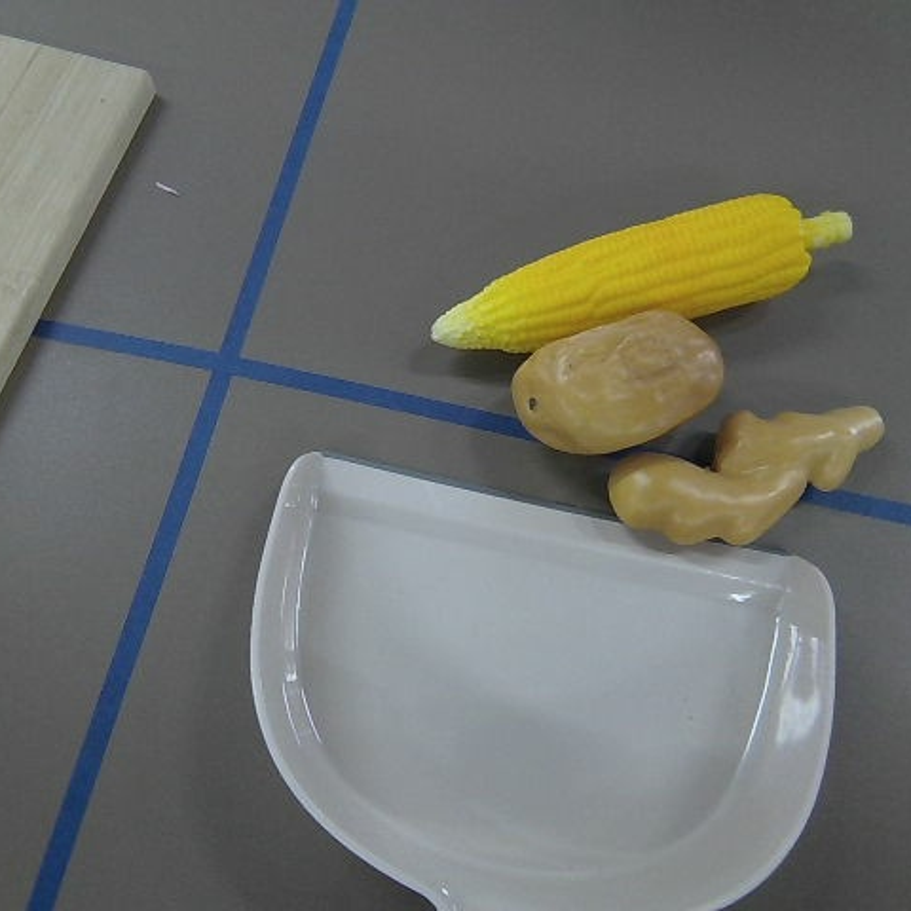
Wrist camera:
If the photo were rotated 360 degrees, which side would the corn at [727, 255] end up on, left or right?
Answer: right
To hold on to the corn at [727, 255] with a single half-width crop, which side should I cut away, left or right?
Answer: left
